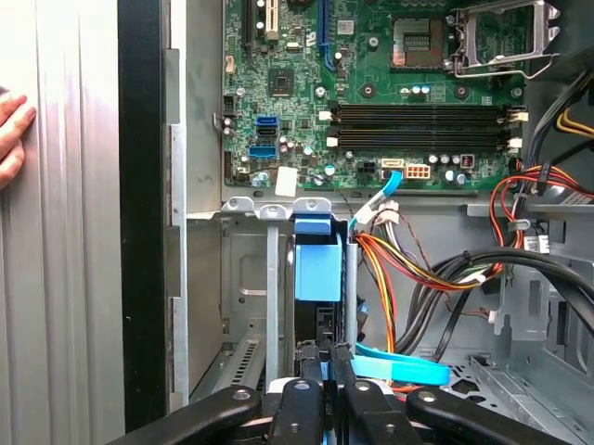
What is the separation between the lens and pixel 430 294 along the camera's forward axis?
10.64 inches

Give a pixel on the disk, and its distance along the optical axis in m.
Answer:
(317, 268), 0.172 m

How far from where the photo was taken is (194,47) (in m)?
0.239

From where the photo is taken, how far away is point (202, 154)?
10.55 inches

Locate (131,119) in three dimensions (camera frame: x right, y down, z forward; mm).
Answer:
(-70, -46, 155)

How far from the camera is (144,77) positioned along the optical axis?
15.3 cm

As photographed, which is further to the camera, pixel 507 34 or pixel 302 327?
pixel 507 34

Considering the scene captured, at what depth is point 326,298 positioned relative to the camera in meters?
0.172

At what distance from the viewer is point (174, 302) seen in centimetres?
16.6

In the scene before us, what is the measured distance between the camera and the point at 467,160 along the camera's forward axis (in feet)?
0.980

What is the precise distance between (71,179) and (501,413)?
398 mm

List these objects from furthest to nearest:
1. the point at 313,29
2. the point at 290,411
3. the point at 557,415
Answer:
the point at 313,29 → the point at 557,415 → the point at 290,411

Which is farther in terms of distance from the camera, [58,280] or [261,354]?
[58,280]

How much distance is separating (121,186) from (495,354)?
330 mm

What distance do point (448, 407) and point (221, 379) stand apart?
0.183 m

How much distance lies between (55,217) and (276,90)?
0.237 metres

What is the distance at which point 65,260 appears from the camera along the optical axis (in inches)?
13.51

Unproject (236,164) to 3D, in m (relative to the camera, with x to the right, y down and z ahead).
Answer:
(-0.052, -0.053, 0.314)
